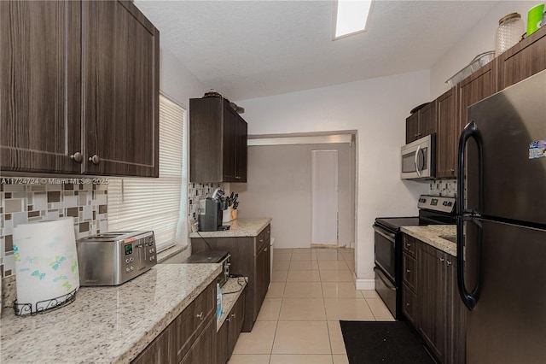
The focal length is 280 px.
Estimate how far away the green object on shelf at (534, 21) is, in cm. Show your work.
Edges: (545, 4), (527, 36)
Actual span ≈ 20.6 cm
Span in the image = √((545 - 527)² + (36 - 4)²) = 37 px
Depth = focal length · actual span / span in the image = 280 · 20.6 / 37 = 155.9 cm
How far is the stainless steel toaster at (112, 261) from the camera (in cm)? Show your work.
Edges: (77, 258), (157, 258)
Actual span ≈ 36.5 cm
Span in the image = 157 - 77 = 80 px
Depth = focal length · actual span / span in the image = 280 · 36.5 / 80 = 127.8 cm
